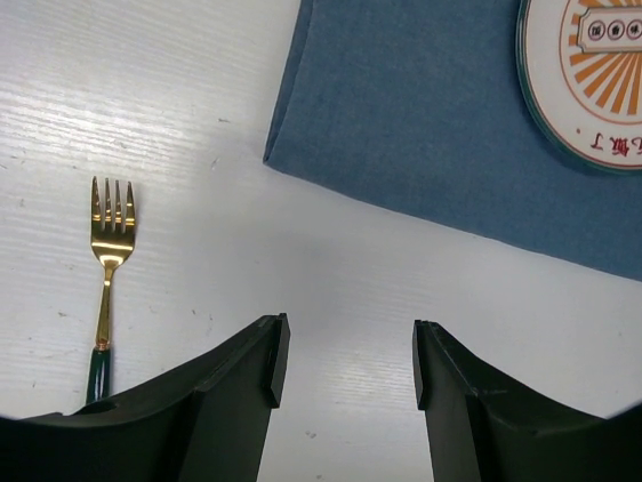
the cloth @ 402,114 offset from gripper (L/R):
right: 3 cm
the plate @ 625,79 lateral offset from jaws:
right: 20 cm
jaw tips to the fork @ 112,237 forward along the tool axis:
11 cm
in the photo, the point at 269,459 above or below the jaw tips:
below
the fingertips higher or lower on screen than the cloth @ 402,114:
lower
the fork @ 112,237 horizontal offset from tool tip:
left: 15 cm
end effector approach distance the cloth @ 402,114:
20 cm
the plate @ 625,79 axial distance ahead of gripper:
25 cm
